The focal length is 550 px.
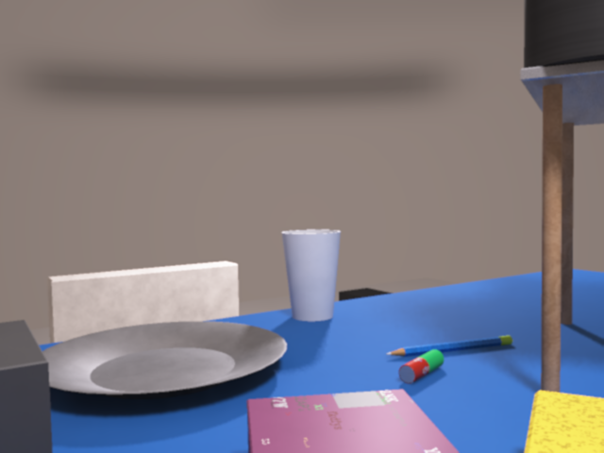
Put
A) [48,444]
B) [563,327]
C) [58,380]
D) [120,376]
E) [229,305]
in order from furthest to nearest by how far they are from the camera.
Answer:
[229,305], [563,327], [120,376], [58,380], [48,444]

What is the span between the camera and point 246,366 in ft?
1.403

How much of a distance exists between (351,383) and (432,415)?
78 millimetres

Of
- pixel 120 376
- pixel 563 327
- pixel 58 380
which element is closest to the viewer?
pixel 58 380

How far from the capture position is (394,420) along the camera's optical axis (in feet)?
0.853

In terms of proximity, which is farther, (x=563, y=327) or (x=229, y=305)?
(x=229, y=305)

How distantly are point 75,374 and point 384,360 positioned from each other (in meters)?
0.250

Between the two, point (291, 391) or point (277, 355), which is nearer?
point (291, 391)

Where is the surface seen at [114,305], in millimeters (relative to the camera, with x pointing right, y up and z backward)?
(-610, -257, -1795)

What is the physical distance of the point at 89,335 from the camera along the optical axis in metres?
0.503

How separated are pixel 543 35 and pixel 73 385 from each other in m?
0.387

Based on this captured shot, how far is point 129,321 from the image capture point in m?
1.823

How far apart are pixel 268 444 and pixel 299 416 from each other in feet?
0.104

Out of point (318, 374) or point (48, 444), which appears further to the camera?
point (318, 374)

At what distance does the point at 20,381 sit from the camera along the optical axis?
0.752 ft

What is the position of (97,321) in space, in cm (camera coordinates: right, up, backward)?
(-65.6, -30.5, -176.9)

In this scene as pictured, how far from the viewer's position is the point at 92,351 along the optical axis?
18.82 inches

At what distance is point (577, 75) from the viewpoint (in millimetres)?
335

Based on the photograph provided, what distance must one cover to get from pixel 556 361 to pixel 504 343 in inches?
5.36

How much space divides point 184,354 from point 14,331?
213 millimetres

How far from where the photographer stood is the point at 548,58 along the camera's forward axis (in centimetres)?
33.8

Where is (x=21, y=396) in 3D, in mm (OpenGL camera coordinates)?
(-117, -71, -230)

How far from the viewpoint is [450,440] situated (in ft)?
1.043
